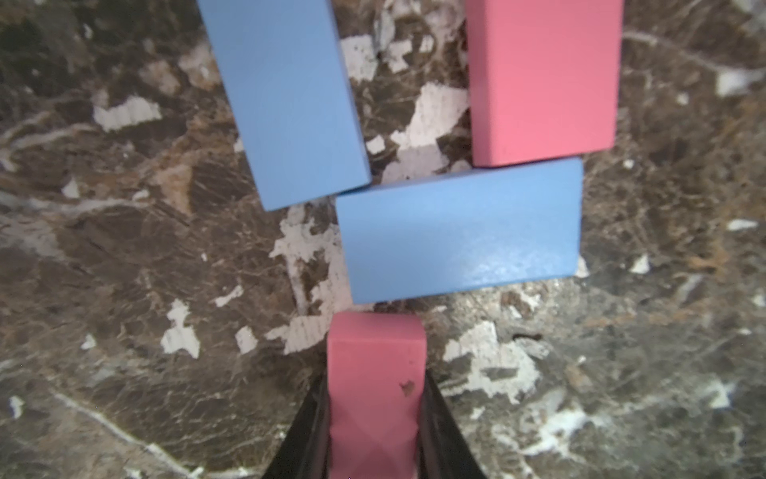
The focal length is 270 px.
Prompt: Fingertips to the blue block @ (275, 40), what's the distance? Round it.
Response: 10 cm

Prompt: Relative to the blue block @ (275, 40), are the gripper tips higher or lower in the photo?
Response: lower

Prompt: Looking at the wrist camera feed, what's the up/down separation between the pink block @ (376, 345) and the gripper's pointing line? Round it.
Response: 3 cm up

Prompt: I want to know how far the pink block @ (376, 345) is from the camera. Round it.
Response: 8 cm

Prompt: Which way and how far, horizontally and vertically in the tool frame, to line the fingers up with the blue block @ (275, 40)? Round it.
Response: 2 cm left, then 10 cm up

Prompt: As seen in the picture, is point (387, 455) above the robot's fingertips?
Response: no

